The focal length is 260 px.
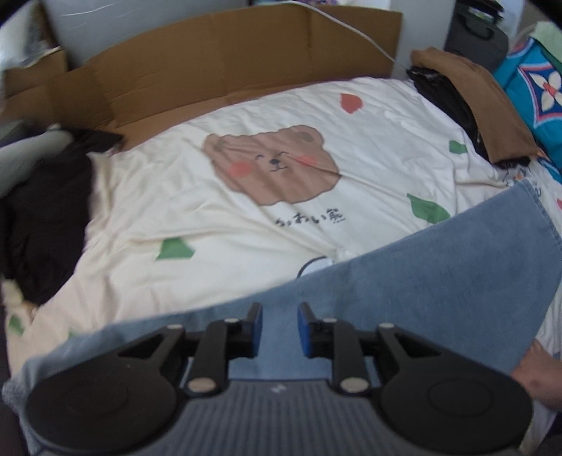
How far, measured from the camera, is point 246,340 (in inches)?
3.73

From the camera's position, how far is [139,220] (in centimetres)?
34.6

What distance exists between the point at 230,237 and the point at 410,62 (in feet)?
2.059

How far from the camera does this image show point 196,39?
1.265ft

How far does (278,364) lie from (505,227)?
0.399 meters

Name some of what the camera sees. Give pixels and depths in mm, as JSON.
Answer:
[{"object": "cream bed cover", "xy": [246, 246], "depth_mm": 326}, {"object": "folded brown garment", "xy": [485, 105], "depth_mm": 328}]

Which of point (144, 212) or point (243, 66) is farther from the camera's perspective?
point (243, 66)

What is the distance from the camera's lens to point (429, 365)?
2.42 inches

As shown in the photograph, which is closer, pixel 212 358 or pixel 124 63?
pixel 212 358

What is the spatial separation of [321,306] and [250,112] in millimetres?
386

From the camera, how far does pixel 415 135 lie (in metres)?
0.423

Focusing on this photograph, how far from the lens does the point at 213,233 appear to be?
33.6cm

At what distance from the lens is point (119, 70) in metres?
0.385

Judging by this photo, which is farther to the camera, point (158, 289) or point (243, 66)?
point (243, 66)

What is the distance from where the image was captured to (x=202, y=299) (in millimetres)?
295

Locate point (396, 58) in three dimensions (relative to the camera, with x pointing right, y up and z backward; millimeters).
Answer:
(280, 465, -472)

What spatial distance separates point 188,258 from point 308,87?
447 mm

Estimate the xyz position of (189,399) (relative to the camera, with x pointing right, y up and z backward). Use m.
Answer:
(-0.023, -0.038, -0.054)
